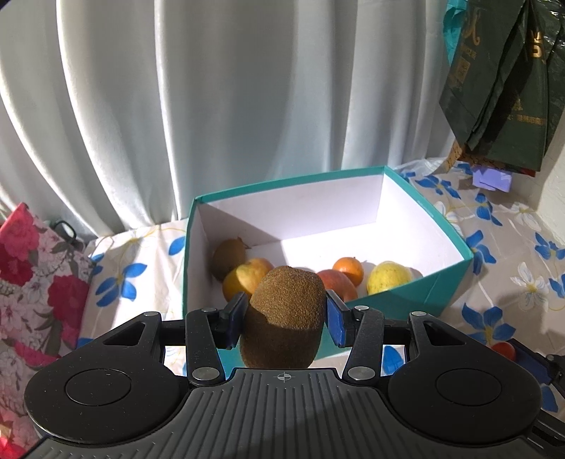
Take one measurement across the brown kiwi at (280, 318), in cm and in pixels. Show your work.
Physical size ≈ 3.7 cm
Edge pixels: (246, 312), (323, 327)
Size in pixels = √((323 - 246)² + (327 - 312)²) = 78 px
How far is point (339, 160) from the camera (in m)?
0.53
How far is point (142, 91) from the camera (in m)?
0.32
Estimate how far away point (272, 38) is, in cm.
34.1
